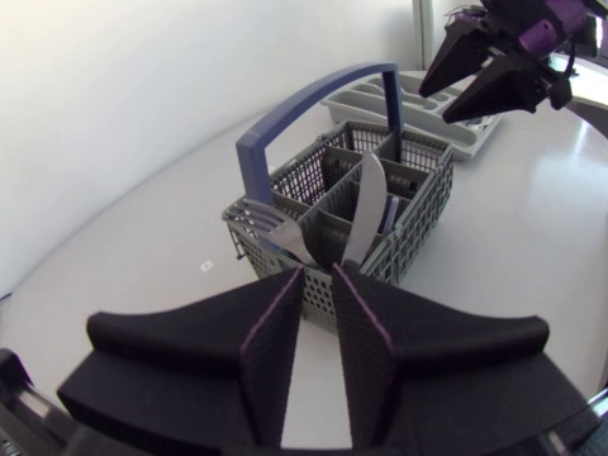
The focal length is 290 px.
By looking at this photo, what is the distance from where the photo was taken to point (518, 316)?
0.787 ft

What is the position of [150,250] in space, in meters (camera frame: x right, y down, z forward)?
(-0.260, 0.041, 0.436)

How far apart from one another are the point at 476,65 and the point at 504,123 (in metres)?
0.445

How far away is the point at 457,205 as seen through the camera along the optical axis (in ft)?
1.231

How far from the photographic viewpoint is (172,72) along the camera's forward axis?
557 mm

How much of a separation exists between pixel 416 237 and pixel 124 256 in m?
0.460

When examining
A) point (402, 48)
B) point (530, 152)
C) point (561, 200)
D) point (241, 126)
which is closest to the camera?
point (561, 200)

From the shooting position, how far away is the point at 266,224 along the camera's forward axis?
195 millimetres

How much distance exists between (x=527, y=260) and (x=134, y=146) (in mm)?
779

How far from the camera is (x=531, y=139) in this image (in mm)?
457

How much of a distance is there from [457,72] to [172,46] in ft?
2.017

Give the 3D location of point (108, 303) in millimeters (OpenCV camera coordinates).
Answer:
(-308, 124, 365)

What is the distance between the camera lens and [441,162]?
0.261 m

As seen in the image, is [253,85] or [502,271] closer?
[502,271]

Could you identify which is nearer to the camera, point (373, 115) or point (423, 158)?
point (423, 158)

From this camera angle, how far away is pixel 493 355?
3.7 centimetres

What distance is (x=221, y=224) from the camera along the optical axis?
17.57 inches
